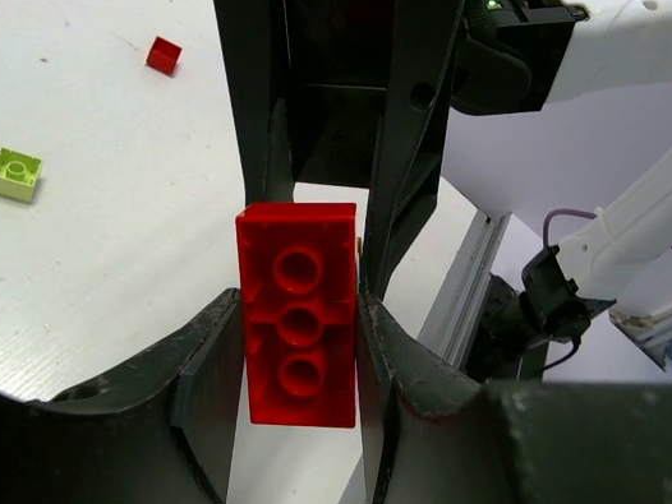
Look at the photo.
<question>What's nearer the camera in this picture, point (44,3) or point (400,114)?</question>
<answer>point (400,114)</answer>
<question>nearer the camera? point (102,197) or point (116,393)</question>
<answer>point (116,393)</answer>
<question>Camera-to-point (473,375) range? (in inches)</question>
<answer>22.1 in</answer>
